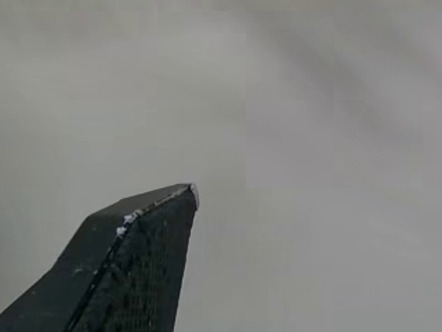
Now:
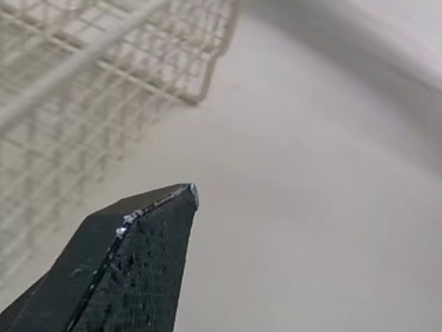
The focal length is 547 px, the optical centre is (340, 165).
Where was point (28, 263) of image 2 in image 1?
[325, 49]
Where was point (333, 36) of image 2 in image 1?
out of view
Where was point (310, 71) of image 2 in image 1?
out of view
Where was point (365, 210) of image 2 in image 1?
out of view
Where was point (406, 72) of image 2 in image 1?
out of view
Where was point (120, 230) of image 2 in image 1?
on the gripper
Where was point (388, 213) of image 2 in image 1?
out of view
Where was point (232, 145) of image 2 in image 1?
out of view
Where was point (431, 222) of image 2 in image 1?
out of view
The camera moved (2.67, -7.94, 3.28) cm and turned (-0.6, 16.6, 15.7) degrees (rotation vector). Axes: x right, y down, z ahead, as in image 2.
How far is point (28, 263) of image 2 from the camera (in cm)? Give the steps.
Match in image 1: (325, 49)
Lens distortion: too large to triangulate
Depth by eye ~ 20.4 cm
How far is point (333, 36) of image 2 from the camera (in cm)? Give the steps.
Match in image 1: out of view, so can't triangulate
Depth by eye ~ 39.2 cm
